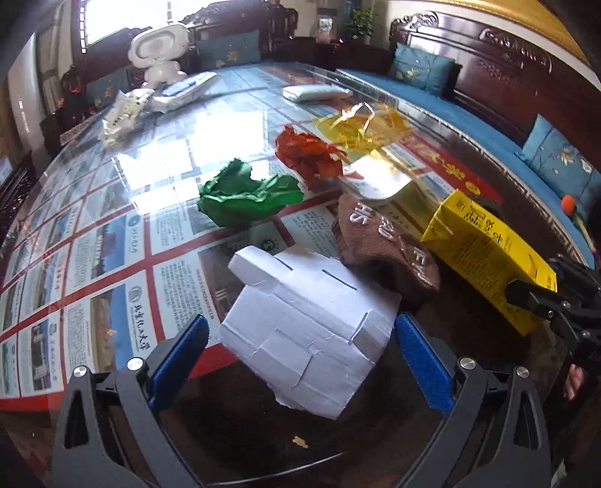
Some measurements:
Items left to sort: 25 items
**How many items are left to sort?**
25 items

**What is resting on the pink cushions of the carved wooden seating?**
The cushions on the carved wooden seating are blue, not pink.

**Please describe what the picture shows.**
A gripper with blue pads is positioned around a folded white paper object on a glossy table scattered with crumpled paper, a yellow box and other items, with dark carved wooden seating in the background.

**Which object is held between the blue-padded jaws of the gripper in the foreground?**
A folded white paper object

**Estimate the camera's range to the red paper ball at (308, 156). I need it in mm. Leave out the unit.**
172

